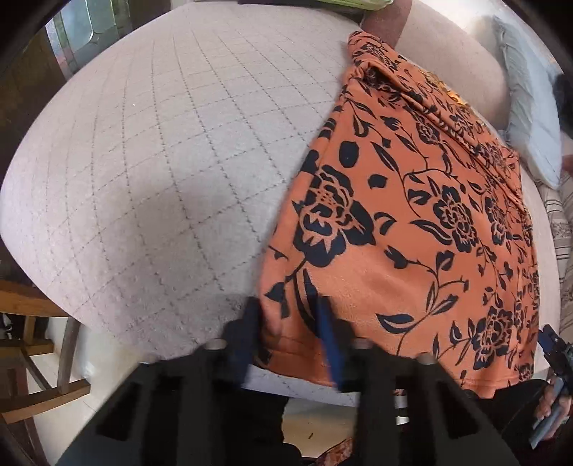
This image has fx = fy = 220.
The distance between the lens and the orange floral garment at 412,233 is 15.1 cm.
Along the camera's viewing axis, pixel 269,67 is 18.4 cm out.
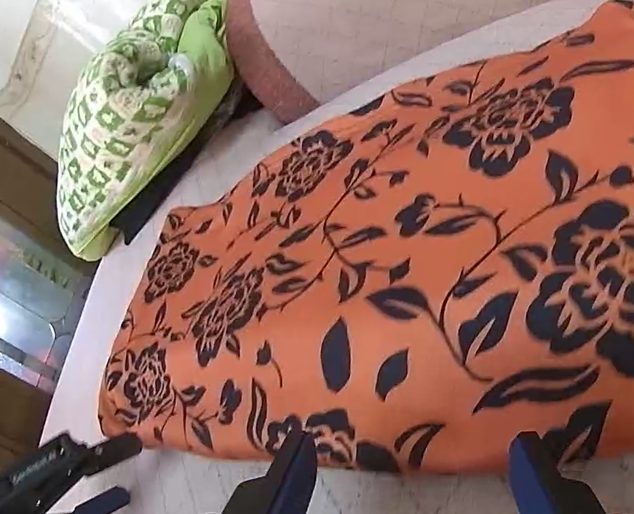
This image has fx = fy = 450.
The distance between the lens and pixel 234,131 is 67.5 cm.
Along the camera's viewing axis, pixel 164,270 is 42.5 cm out.
